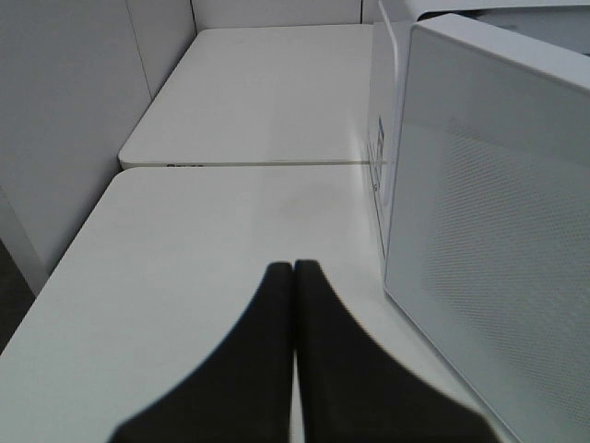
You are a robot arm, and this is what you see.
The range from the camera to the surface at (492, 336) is 30 cm.
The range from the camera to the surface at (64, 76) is 54 cm.
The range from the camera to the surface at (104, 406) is 35 cm.
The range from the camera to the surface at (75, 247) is 51 cm.
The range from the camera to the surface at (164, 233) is 52 cm.
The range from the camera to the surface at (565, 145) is 21 cm.
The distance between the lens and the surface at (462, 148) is 28 cm.
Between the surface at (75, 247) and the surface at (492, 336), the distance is 43 cm.
